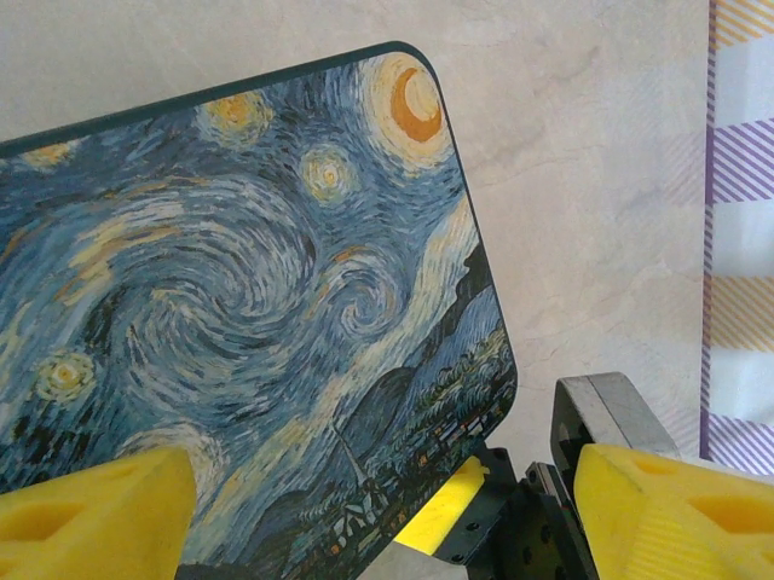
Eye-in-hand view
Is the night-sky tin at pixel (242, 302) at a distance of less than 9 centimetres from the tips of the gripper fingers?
yes

